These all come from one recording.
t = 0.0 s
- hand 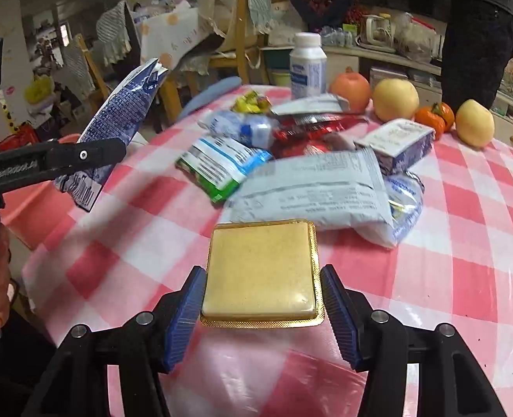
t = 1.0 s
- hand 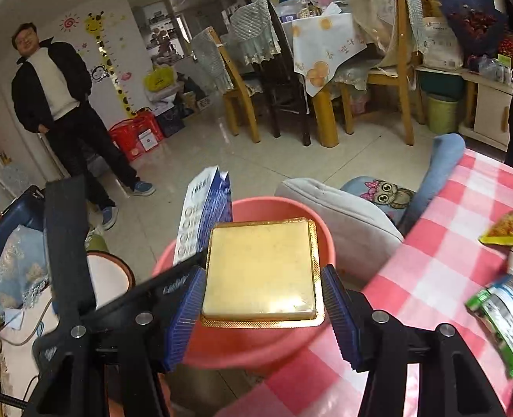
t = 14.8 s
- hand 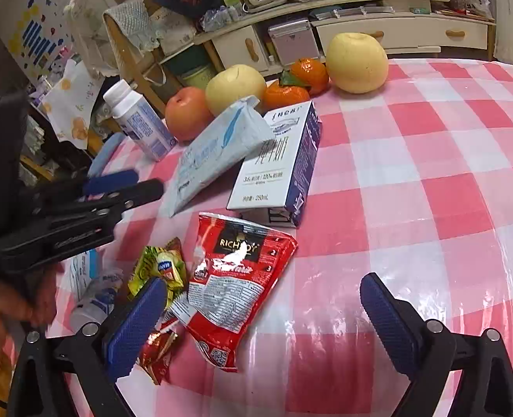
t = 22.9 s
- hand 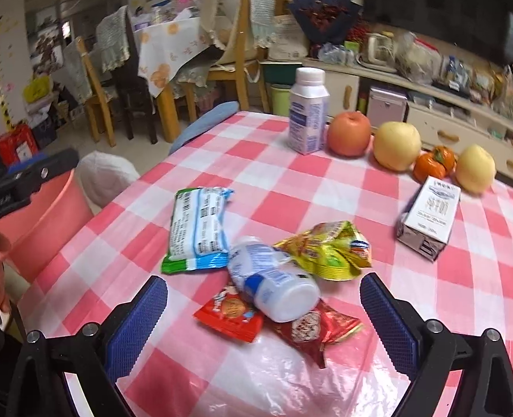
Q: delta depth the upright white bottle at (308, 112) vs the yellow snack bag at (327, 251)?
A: About 139 mm further away.
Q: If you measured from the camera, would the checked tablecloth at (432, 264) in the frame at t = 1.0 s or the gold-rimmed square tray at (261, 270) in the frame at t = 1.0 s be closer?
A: The gold-rimmed square tray is nearer the lens.
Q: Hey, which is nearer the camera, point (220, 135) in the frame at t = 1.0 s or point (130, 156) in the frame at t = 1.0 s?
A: Point (220, 135) in the frame at t = 1.0 s is closer.
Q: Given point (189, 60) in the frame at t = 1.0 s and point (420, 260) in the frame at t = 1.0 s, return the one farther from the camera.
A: Point (189, 60) in the frame at t = 1.0 s.
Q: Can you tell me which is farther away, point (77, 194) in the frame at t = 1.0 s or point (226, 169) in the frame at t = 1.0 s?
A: point (226, 169) in the frame at t = 1.0 s
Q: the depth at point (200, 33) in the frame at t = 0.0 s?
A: The depth is 1105 mm.
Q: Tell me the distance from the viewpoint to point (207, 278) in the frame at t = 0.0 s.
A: It's 118 mm away.
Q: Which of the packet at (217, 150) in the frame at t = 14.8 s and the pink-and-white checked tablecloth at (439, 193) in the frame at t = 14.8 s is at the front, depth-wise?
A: It's the pink-and-white checked tablecloth.
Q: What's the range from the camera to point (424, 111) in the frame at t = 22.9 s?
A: 999 mm from the camera.
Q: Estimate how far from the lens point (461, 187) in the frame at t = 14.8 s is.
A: Maybe 145 mm.
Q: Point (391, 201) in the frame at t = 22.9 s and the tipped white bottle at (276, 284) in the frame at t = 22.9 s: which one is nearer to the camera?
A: That would be the tipped white bottle at (276, 284) in the frame at t = 22.9 s.
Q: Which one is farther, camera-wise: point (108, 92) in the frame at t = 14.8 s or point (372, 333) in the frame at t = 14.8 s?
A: It would be point (108, 92) in the frame at t = 14.8 s.
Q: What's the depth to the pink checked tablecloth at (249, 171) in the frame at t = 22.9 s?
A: The depth is 345 mm.
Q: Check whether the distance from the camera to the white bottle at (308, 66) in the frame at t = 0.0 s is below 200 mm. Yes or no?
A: no
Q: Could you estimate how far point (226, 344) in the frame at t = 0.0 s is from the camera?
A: 136 mm from the camera.
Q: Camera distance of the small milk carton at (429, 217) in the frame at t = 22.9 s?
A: Depth: 212 mm.
